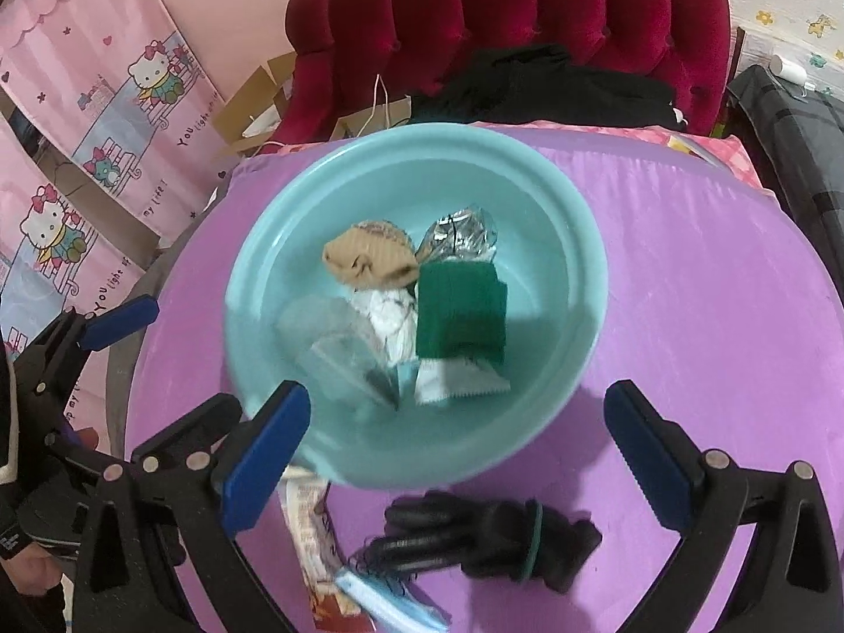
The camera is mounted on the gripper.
**Question:** the silver foil packet @ x=467, y=234 how wide
**Answer:** Approximately 1.5in.

**Question:** To pick up the green cloth @ x=461, y=297, how wide is it across?
**Answer:** Approximately 2.4in.

**Question:** Give the true size of the silver foil packet @ x=467, y=234 along its longest axis.
**Answer:** Approximately 2.5in.

**Question:** Could you estimate how far the red tufted headboard @ x=409, y=21 is from the camera?
**Answer:** Approximately 29.4in.

